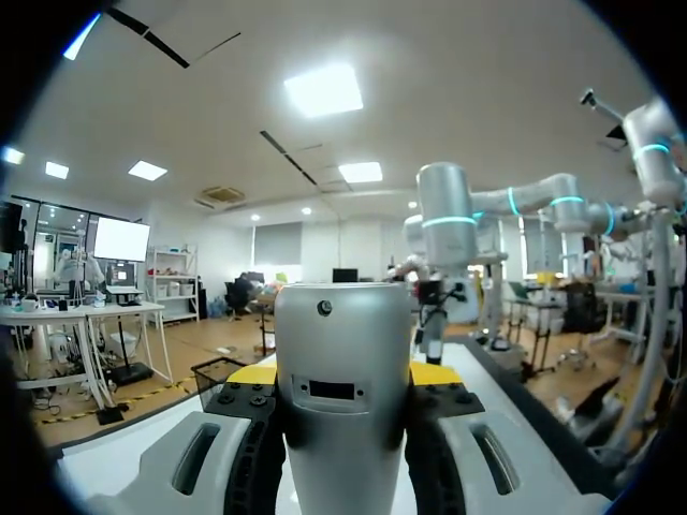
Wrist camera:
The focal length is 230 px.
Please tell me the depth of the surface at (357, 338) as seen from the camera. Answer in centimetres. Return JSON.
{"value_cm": 6.8}
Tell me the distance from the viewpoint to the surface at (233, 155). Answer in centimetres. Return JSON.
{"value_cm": 254.7}
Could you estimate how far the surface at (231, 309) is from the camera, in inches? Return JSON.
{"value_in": 197.7}
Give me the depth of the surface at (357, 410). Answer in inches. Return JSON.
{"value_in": 2.6}
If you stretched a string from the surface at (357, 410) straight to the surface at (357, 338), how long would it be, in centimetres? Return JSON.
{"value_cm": 2.6}
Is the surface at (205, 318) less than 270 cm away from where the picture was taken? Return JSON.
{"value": false}
